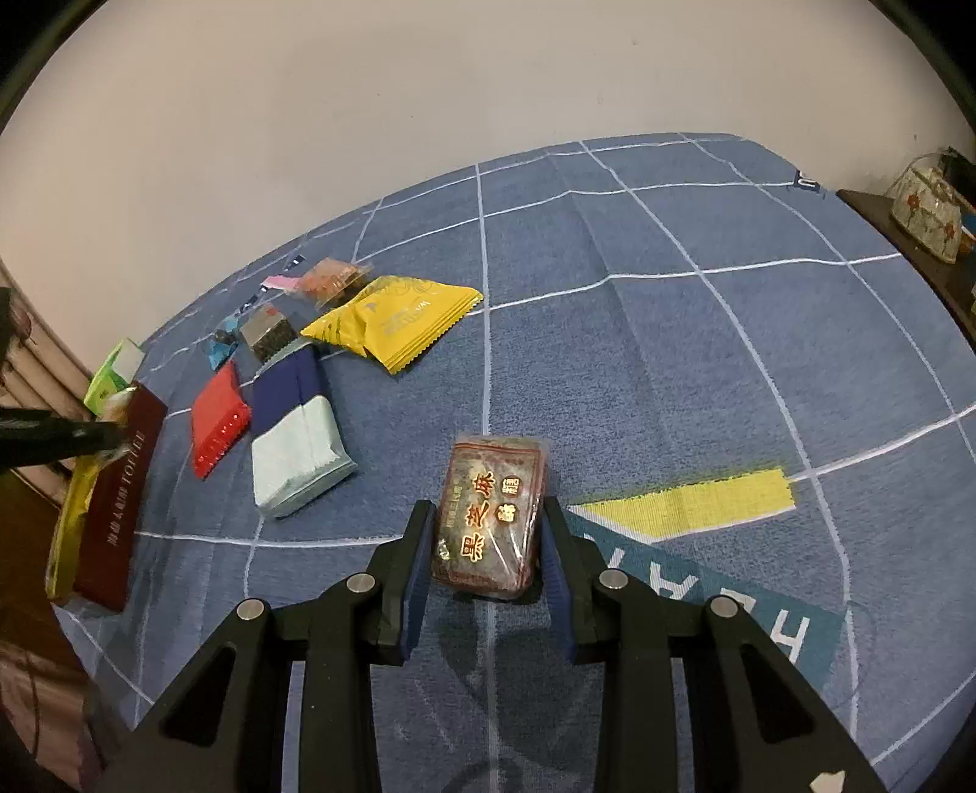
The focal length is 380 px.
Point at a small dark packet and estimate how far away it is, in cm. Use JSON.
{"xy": [486, 543], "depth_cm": 10.6}
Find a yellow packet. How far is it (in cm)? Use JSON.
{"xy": [398, 315], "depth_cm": 19.5}
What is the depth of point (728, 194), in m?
0.212
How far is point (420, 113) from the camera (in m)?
0.323
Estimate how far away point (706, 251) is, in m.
0.181
